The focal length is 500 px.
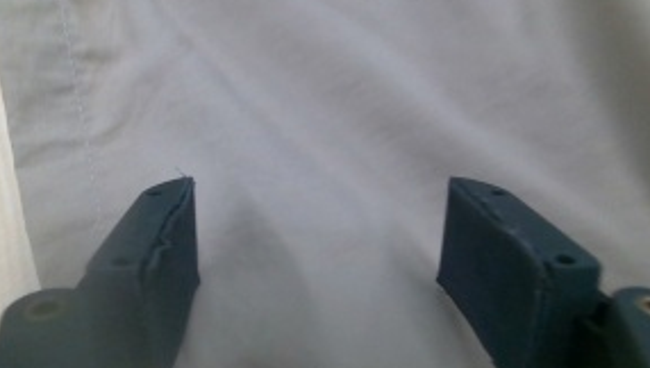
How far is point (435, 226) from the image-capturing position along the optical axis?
0.13m

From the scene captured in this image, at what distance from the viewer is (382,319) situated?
10.7cm

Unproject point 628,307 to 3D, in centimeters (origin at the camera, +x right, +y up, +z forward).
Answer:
(4.0, -1.6, 6.8)

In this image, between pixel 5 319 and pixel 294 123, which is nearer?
pixel 5 319

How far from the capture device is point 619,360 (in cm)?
6.4

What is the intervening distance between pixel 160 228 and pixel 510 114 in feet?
0.40

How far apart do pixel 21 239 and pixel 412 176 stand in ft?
0.38

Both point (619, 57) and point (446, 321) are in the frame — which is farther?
point (619, 57)

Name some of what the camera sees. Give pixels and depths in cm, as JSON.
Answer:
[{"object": "stitched hem", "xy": [71, 48], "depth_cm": 17.5}]

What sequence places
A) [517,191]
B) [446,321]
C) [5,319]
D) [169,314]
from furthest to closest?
[517,191], [446,321], [169,314], [5,319]

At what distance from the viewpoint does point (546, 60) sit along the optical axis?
17.2cm

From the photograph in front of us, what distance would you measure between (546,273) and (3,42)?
7.82 inches

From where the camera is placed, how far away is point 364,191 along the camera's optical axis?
141 mm

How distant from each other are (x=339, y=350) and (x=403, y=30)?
0.12 meters

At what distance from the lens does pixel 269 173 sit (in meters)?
0.14

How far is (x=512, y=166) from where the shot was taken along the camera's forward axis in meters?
0.15

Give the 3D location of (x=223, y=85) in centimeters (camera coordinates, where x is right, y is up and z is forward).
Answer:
(-3.5, 3.4, 16.8)

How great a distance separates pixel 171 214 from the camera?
0.283 feet
